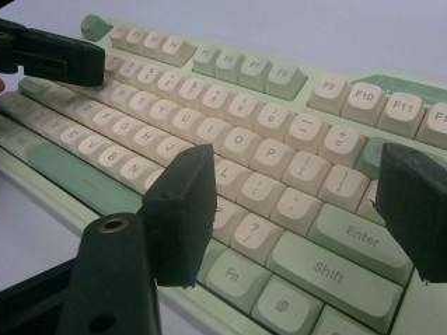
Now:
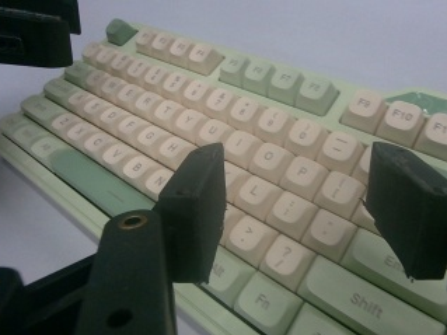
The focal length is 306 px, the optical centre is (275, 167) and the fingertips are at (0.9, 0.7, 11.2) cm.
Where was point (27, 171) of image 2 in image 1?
[1, 165]
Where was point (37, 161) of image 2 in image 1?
[12, 155]
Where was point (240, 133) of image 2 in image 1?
[211, 120]
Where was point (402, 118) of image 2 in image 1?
[364, 98]
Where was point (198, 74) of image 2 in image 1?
[171, 66]
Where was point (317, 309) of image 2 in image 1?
[283, 279]
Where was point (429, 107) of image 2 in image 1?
[391, 87]
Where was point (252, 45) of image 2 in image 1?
[223, 34]
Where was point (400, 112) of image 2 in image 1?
[362, 93]
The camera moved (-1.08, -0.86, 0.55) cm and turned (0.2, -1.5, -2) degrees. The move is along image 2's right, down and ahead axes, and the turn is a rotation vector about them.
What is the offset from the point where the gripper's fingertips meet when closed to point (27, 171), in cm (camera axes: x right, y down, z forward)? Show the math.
In image 1: (1, 165)
Lens distortion: small
Without the rotation = (1, 165) rotated by (-0.2, 1.5, 2) degrees = (15, 157)
Shift in y = 157 − 171 = -14 px
Pixels from centre = 157 − 167 = -10 px
Depth = (focal length × move down − pixels from centre × move ahead) ÷ shift = (306 × (-0.86) − (-10) × 0.55) ÷ (-14) = (-263.16 − (-5.5)) ÷ (-14) = -257.66 ÷ (-14) = 18.4 cm
Right of the camera ≈ -15.1 cm
Down from the camera ≈ 0.2 cm
Offset = (right, down, depth) − fingertips = (-15.1, 0.2, 18.4) − (0.9, 0.7, 11.2) = (-16.0, -0.5, 7.2) cm
Between the fingers? no
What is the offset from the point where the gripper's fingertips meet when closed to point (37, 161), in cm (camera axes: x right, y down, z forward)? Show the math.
In image 1: (12, 155)
Lens distortion: small
Without the rotation = (12, 155) rotated by (-0.2, 1.5, 2) degrees = (26, 147)
Shift in y = 147 − 161 = -14 px
Pixels from centre = 147 − 167 = -20 px
Depth = (focal length × move down − pixels from centre × move ahead) ÷ shift = (306 × (-0.86) − (-20) × 0.55) ÷ (-14) = (-263.16 − (-11)) ÷ (-14) = -252.16 ÷ (-14) = 18.0 cm
Right of the camera ≈ -14.2 cm
Down from the camera ≈ -0.4 cm
Offset = (right, down, depth) − fingertips = (-14.2, -0.4, 18.0) − (0.9, 0.7, 11.2) = (-15.1, -1.1, 6.8) cm
Between the fingers? no
